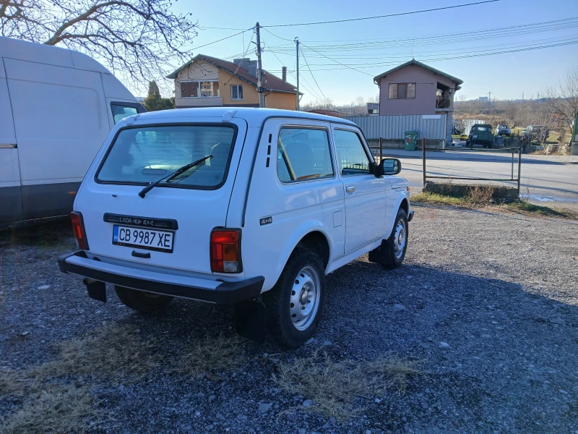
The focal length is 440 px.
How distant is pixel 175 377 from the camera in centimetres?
322

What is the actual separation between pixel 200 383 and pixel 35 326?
6.35 ft

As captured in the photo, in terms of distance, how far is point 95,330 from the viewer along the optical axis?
3959 millimetres

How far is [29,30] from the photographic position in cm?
1278

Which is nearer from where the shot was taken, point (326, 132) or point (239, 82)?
point (326, 132)

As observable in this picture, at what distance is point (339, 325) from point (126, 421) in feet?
6.72

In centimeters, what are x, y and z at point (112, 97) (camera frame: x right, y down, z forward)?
(-309, -209, 773)

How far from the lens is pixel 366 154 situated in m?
5.07

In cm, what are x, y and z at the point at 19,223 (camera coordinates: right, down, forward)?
(-490, 12, 805)

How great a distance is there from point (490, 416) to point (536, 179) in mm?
15928

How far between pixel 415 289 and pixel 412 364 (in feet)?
5.84

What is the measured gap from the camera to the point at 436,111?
39344mm

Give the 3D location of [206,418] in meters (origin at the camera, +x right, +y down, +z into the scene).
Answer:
(-0.52, 1.26, 2.77)

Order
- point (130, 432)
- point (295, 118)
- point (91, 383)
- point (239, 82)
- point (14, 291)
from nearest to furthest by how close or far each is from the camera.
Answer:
point (130, 432)
point (91, 383)
point (295, 118)
point (14, 291)
point (239, 82)

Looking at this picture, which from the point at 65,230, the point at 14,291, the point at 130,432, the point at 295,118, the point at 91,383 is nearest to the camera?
the point at 130,432

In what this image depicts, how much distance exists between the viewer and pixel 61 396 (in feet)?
9.64

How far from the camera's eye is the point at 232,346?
12.0 feet

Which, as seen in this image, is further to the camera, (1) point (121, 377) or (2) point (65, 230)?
(2) point (65, 230)

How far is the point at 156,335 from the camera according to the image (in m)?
3.87

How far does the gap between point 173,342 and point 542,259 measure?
17.1 feet

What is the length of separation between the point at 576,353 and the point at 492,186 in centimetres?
807

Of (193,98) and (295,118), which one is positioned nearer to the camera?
(295,118)

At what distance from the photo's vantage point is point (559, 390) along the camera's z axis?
3078mm
